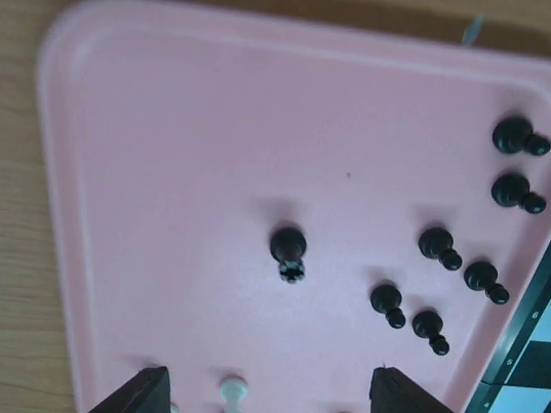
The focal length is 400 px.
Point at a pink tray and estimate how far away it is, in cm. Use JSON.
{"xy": [203, 127], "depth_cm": 16.6}
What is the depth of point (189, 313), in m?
0.208
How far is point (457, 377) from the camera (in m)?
0.231
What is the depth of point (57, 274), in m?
0.198
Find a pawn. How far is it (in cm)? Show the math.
Pixel: (511, 190)
Edges: (492, 185), (543, 198)
Apparent size = sqrt((543 - 492)^2 + (198 - 185)^2) = 53 px
True size ≈ 2.2 cm
Depth = focal length * true size / apparent size = 400 * 2.2 / 53 = 16.6 cm
